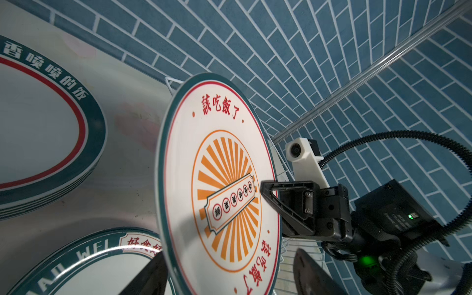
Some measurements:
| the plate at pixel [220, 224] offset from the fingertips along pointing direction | 1.1 in |
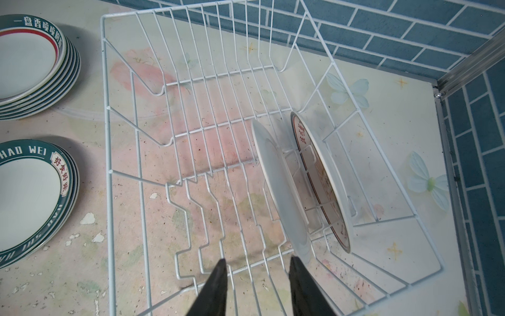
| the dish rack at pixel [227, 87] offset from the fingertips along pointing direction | 14.1 in |
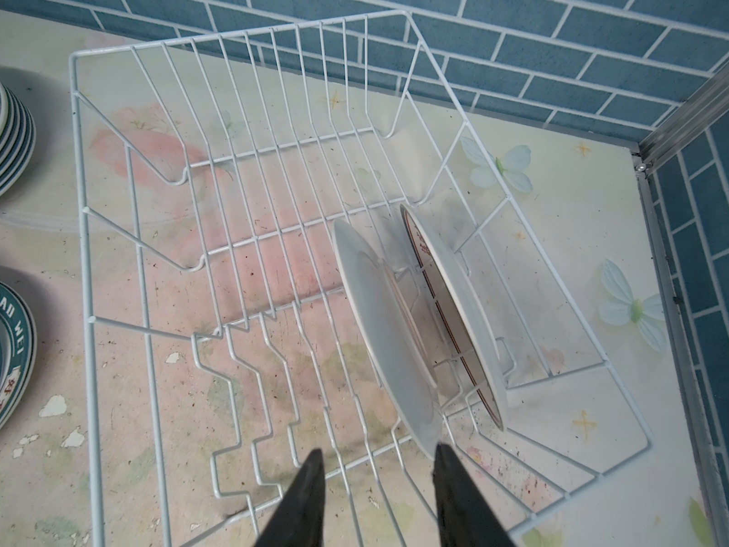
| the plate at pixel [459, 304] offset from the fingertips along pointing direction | 3.3 in |
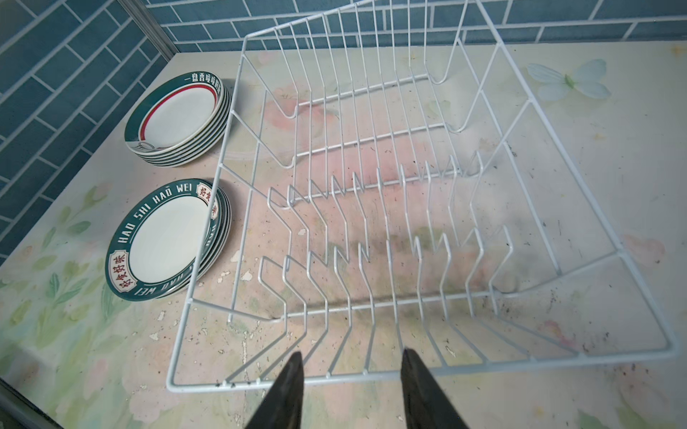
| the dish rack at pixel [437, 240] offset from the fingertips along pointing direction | 7.9 in |
